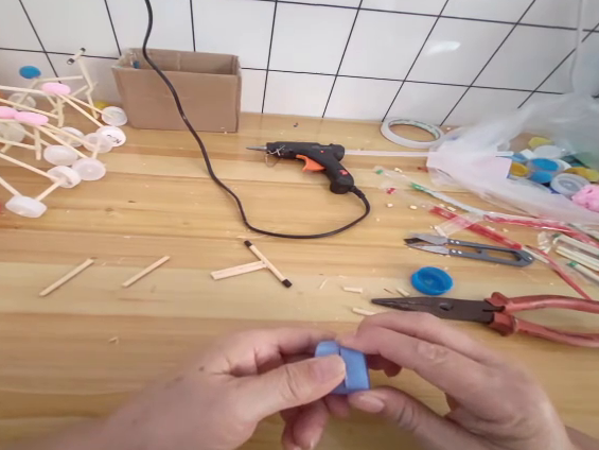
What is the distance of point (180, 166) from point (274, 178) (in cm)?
11.6

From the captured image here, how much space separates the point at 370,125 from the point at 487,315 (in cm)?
38.9

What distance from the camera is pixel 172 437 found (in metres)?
0.134

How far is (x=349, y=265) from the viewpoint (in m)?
0.319

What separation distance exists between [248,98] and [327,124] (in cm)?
13.3

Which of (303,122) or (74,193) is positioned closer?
(74,193)

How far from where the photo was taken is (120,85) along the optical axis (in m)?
0.361

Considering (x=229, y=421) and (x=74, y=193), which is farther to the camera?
(x=74, y=193)

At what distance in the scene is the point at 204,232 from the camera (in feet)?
1.038

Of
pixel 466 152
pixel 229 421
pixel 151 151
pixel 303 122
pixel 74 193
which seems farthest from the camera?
pixel 303 122

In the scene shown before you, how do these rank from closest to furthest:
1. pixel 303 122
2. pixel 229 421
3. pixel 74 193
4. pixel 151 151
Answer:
1. pixel 229 421
2. pixel 74 193
3. pixel 151 151
4. pixel 303 122

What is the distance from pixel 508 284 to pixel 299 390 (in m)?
0.269

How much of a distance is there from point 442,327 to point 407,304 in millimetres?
114

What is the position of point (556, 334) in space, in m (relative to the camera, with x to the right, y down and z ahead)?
(0.196, 0.110, 0.286)

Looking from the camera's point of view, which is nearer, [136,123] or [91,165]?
[91,165]

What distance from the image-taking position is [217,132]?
44.6cm

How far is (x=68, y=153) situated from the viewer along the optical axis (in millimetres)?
339

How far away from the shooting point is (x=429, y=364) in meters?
0.158

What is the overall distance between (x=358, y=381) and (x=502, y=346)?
17.7cm

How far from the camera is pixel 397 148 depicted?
0.484 metres

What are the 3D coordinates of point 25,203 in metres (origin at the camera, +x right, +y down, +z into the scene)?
(-0.256, -0.027, 0.281)

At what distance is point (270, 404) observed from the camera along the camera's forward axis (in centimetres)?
15.1

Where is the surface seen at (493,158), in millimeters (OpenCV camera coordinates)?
(240, -114, 443)
